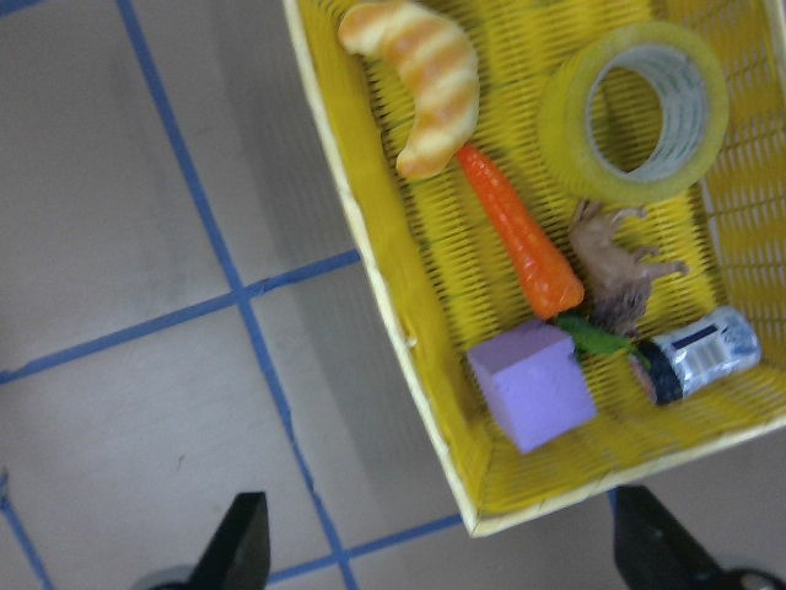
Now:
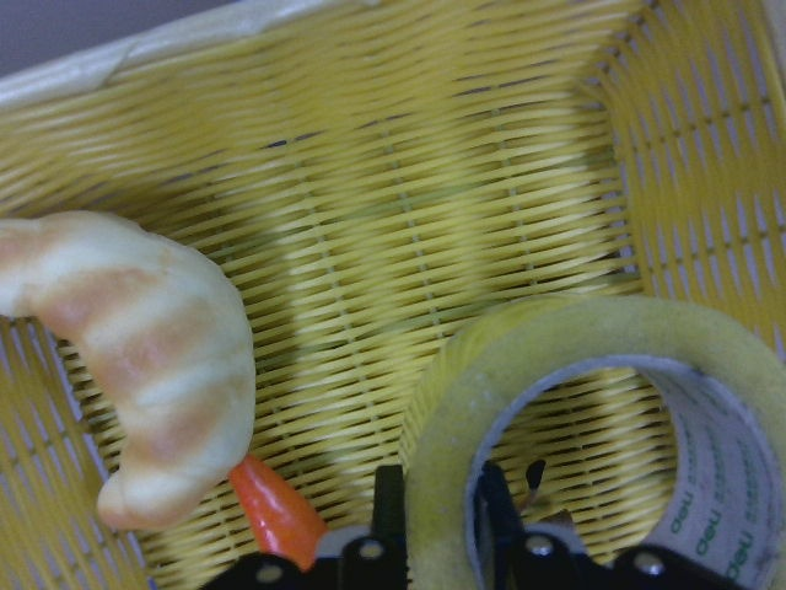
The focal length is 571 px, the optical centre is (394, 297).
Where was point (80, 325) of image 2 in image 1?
[413, 46]
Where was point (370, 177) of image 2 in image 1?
out of view
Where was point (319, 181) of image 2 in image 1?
out of view
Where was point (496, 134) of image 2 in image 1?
out of view
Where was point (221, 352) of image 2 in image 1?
[472, 67]
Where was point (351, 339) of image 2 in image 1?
[521, 79]
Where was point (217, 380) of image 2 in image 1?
[470, 81]
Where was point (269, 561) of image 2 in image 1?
on the gripper
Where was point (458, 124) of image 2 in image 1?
out of view
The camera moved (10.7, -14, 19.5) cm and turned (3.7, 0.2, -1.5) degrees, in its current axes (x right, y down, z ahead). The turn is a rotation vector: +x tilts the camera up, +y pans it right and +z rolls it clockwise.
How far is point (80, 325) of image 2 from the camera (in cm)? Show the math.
Same point in image 1: (413, 46)
Lens distortion: small
With the camera's turn undone = (413, 46) rotated by (-3.7, -0.2, 1.5) degrees = (416, 89)
Disparity in x = 416 − 80 = 336 px
Pixels from centre = 416 − 394 = 22 px
Depth = (focal length × move right − pixels from centre × move ahead) / disparity = (571 × 10.7 − 22 × 19.5) / 336 = (6109.7 − 429) / 336 = 5680.7 / 336 = 16.9 cm
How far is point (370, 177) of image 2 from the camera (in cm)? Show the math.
Same point in image 1: out of view, so can't triangulate
Depth by eye ≈ 20.6 cm
